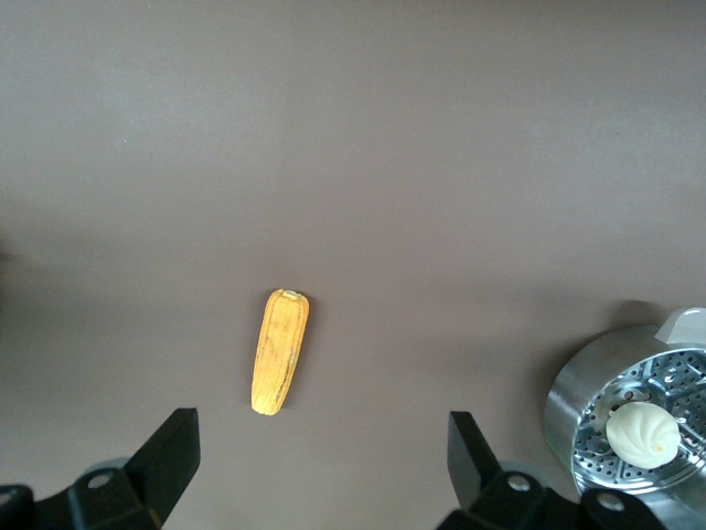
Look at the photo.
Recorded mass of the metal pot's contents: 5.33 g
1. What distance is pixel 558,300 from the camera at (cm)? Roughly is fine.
52 cm
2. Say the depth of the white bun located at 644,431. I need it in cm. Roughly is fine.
50 cm
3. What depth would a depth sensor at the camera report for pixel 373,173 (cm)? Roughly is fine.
49 cm
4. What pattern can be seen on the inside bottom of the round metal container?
It is covered with many small round holes.
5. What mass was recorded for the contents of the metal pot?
The recorded mass of the pot's contents is 5.33 g.
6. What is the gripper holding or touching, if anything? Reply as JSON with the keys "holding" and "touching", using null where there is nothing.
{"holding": null, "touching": null}
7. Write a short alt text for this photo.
A robot gripper above a plain grey surface with a yellow ear of corn and a metal steamer pot holding a white bun.
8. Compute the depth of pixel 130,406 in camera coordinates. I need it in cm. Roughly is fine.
56 cm
